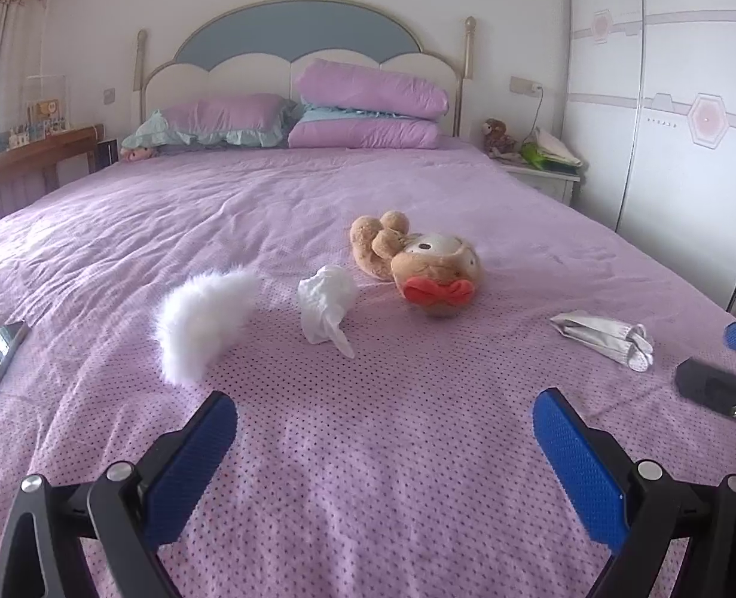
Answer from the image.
Does the gap between the lens and the nightstand at (542, 178) exceed 900 mm?
yes
Please tell me the depth of the surface at (362, 516) as seen from the camera.
about 146 mm
Which is closer to where the photo was taken from, the crumpled silver wrapper at (604, 337) or the brown plush toy at (418, 264)?
the crumpled silver wrapper
